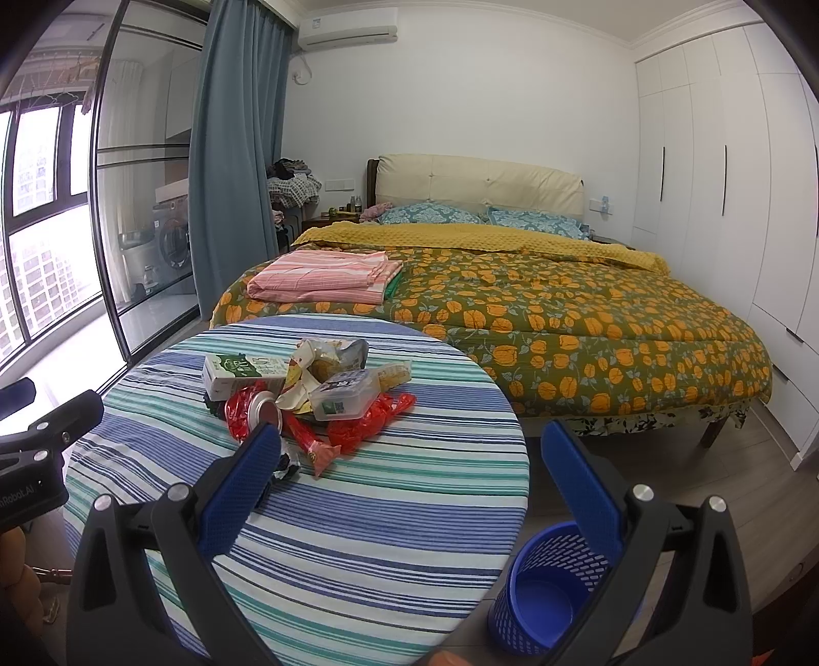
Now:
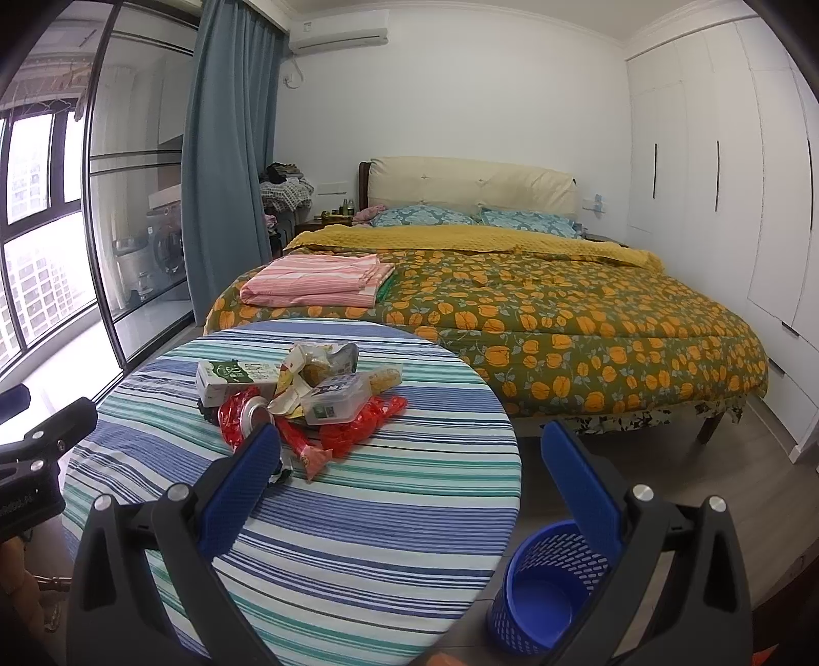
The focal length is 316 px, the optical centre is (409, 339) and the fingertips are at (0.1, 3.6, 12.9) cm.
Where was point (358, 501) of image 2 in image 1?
[366, 498]
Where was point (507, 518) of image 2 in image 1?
[514, 517]
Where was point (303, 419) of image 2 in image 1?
[311, 415]
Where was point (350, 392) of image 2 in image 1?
[359, 388]
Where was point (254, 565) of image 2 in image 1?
[261, 563]
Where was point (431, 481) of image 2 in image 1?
[439, 479]
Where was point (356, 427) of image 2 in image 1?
[365, 424]
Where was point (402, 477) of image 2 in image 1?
[411, 475]
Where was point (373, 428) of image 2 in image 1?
[382, 424]
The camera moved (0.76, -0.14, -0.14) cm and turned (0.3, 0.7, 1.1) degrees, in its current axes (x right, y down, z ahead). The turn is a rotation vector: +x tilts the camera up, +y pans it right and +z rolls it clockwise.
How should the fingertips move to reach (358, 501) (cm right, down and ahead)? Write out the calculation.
Same point in image 1: (366, 498)
Lens distortion: too large to triangulate
Estimated depth ≈ 27.9 cm
Right of the camera ≈ -5.0 cm
Down from the camera ≈ 16.0 cm
From the fingertips = (right, down, depth) − fingertips = (-5.0, 16.0, 27.9) − (0.1, 3.6, 12.9) = (-5.1, 12.4, 15.0) cm
Is that point where the fingertips would close? no
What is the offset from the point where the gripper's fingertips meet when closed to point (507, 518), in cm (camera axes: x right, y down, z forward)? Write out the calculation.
Same point in image 1: (514, 517)
Lens distortion: too large to triangulate
Estimated depth ≈ 25.9 cm
Right of the camera ≈ 9.5 cm
Down from the camera ≈ 17.4 cm
From the fingertips = (right, down, depth) − fingertips = (9.5, 17.4, 25.9) − (0.1, 3.6, 12.9) = (9.4, 13.8, 13.0) cm
Is that point where the fingertips would close? no
